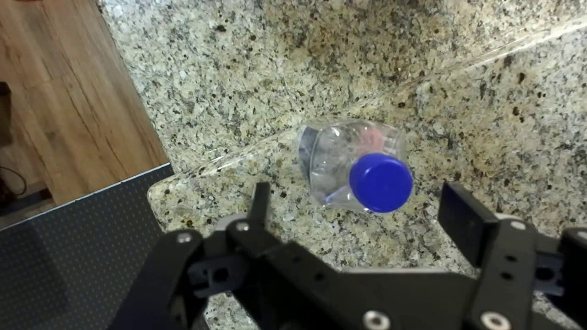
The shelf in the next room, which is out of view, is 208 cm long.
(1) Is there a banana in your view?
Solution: No, there is no banana in view.
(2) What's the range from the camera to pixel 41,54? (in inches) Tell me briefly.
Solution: Maybe 47.1 inches.
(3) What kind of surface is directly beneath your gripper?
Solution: It is a speckled, granite-like stone surface.
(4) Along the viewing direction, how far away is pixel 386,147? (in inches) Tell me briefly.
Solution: About 8.1 inches.
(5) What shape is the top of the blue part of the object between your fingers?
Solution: Round, like a disc
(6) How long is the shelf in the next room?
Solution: The shelf in the next room is 208 cm long.
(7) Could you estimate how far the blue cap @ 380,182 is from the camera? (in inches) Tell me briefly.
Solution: 6.8 inches from the camera.
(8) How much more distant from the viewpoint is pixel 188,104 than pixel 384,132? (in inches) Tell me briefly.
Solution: Around 9.0 inches deeper.
